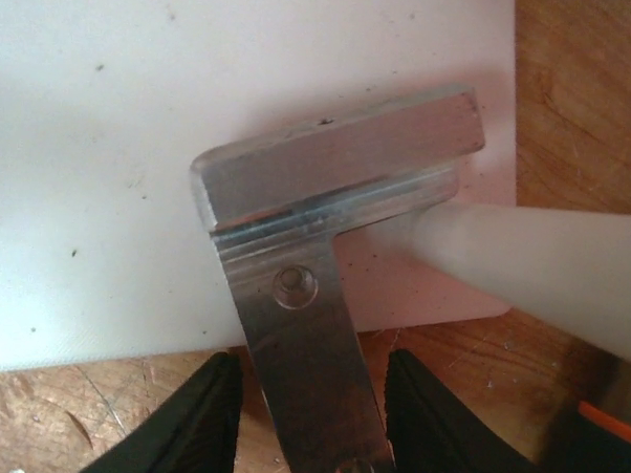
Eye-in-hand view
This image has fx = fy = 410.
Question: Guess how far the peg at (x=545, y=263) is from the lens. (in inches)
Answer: The camera is 2.1 in from the peg at (x=545, y=263).

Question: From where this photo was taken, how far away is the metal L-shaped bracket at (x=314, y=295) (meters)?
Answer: 0.078 m from the camera.

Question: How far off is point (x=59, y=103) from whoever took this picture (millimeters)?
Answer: It's about 79 mm away.

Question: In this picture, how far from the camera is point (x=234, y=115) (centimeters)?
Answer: About 8.5 cm.

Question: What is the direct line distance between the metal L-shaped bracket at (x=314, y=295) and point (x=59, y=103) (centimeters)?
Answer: That's roughly 6.3 cm.

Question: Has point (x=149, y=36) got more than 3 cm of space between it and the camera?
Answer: Yes

